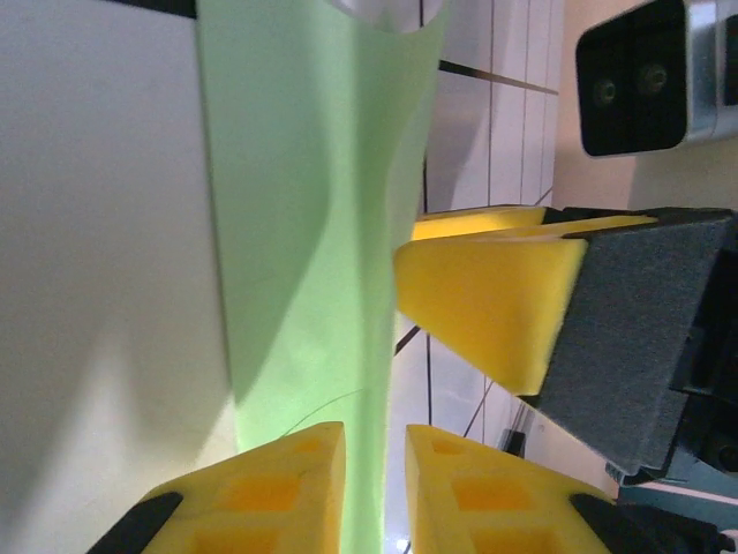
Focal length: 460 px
How much reach is still needed along the approach axis to get level with the thin light green paper sheet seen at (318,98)? Answer in millimeters. ~50 mm
How should I move, left or right, to get my gripper in line with the thin light green paper sheet? left
In the gripper's frame, where vertically is the thin light green paper sheet compared with the gripper's line of pointing? Answer in millimeters. up by 62 mm
